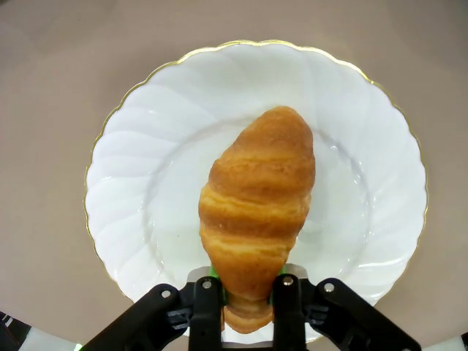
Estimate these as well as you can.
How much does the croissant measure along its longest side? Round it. 0.09 metres
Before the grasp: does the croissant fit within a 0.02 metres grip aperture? No
